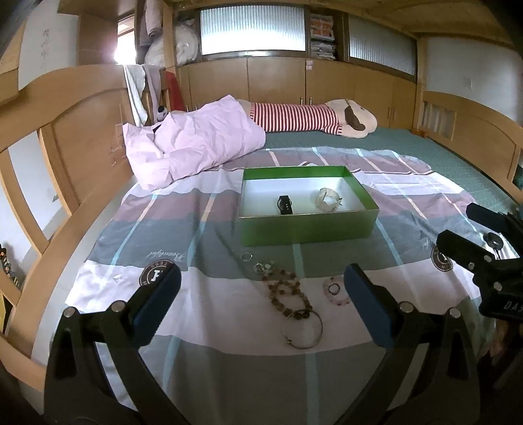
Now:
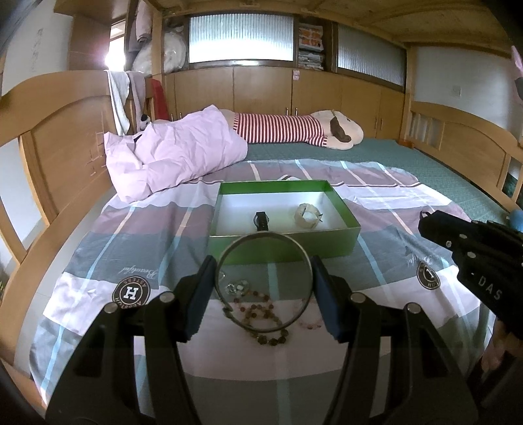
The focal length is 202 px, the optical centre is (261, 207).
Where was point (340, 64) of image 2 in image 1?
[352, 54]
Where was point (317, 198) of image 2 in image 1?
[337, 183]
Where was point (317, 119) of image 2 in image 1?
[332, 108]
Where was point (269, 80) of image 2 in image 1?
[283, 70]
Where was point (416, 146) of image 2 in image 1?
[429, 136]
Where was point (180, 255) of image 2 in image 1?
[208, 238]
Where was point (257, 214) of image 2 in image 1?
[281, 198]
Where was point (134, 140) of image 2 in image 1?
[153, 130]
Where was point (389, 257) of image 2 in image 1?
[405, 240]
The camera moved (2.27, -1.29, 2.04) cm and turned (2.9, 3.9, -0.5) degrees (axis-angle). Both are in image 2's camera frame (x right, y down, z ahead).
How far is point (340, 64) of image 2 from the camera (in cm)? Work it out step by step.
In image 1: (352, 54)
Lens distortion: too large to triangulate
Estimated depth ≈ 110.5 cm
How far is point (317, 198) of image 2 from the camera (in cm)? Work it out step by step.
In image 1: (337, 183)
Lens distortion: small
With the camera's turn undone = (337, 183) rotated by (-2.9, -3.9, 0.5) degrees = (322, 194)
Parallax in x = 322 − 317 = 5 px, too small to triangulate
Estimated depth ≈ 51.6 cm
